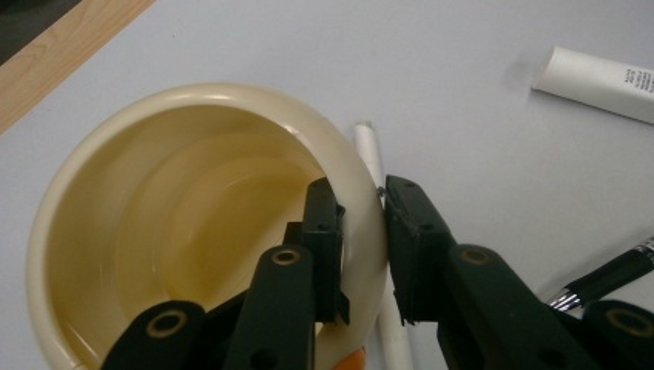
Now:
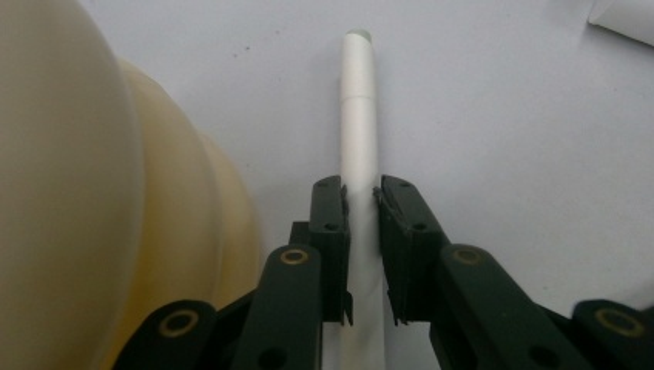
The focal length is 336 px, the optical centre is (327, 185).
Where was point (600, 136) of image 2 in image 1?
[545, 166]
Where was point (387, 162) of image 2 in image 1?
hidden
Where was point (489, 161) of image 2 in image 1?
[470, 190]
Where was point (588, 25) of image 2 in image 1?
[531, 90]
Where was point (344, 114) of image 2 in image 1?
[370, 168]
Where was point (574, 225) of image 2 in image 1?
[530, 229]
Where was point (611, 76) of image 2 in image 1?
[550, 124]
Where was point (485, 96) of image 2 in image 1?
[464, 145]
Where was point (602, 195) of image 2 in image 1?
[548, 206]
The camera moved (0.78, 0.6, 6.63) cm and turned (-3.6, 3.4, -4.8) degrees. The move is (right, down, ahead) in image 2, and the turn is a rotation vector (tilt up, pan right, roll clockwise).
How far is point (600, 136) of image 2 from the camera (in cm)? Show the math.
Match in image 1: (545, 166)
Lens distortion: small
Corrected for the turn = (545, 166) rotated by (3.6, -3.4, 4.8) degrees = (520, 163)
Shift in x = 520 − 600 = -80 px
Pixels from centre = 520 − 327 = 193 px
Depth = (focal length × move right − pixels from centre × move ahead) / shift = (336 × 0.78 − 193 × 6.63) / (-80) = (262.08 − 1279.59) / (-80) = -1017.51 / (-80) = 12.7 cm
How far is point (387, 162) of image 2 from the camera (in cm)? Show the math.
Match in image 1: hidden, so can't triangulate
Depth by eye ≈ 12.7 cm
